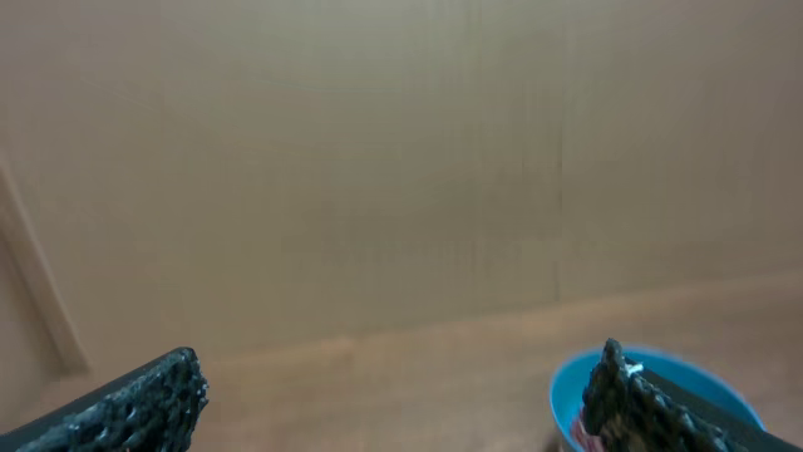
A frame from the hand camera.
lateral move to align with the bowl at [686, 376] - 287 millimeters right
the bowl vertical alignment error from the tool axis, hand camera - 243 millimeters down
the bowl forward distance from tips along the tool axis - 231 millimeters
